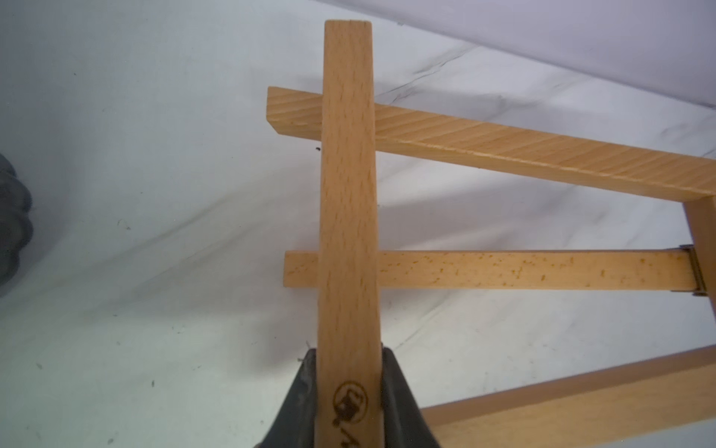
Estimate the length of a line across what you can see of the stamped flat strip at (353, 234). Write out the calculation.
True size ≈ 2.0 cm
Edge pixels: (319, 234), (378, 234)
Size in the image = 378 − 319 = 59 px
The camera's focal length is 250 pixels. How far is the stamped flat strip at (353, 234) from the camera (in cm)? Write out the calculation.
Depth = focal length × true size ÷ size in the image = 250 × 2.0 ÷ 59 = 8.5 cm
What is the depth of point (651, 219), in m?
0.249
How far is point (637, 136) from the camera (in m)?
0.270
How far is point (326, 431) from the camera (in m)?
0.072
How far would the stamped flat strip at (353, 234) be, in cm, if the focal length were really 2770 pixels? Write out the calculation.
Depth = focal length × true size ÷ size in the image = 2770 × 2.0 ÷ 59 = 93.9 cm
